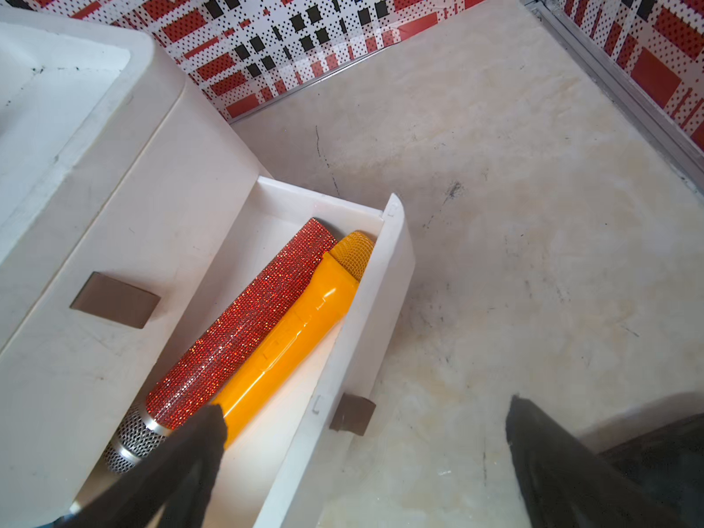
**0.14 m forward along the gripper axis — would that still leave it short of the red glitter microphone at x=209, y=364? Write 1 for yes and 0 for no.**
0

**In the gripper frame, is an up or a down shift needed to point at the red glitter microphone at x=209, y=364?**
down

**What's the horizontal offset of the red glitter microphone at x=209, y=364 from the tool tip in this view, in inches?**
left: 4.8

